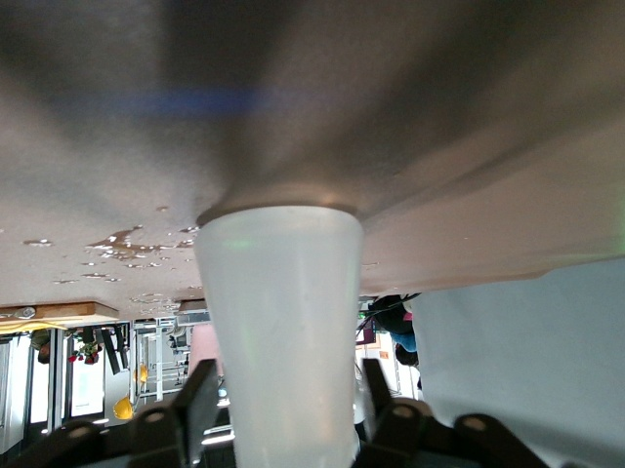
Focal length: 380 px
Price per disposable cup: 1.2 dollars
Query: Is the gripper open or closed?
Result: The gripper is open, with its fingers apart on either side of the cup.
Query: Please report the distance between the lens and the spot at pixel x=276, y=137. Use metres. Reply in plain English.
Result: 0.081 meters.
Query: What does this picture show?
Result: It shows an upside-down view of a translucent whitish cup on a wet brownish surface, with dark gripper fingers on both sides of it.
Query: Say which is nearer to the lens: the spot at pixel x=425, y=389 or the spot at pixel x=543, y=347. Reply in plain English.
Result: Going with the spot at pixel x=543, y=347.
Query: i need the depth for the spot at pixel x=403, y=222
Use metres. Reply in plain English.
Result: Roughly 0.177 meters.
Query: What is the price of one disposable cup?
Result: 1.2 dollars
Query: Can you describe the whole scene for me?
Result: The view is upside down, with a pale, translucent cup standing on a brownish surface that has small puddles of liquid on it. Dark gripper fingers reach in from the bottom edge on either side of the cup. Behind it there is a cluttered room with bright windows or doors, metal framing and some yellow items, and a plain grey area on the right.
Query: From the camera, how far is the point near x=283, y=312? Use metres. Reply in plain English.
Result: Estimated at 0.128 meters.
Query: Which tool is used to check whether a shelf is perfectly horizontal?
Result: A spirit level
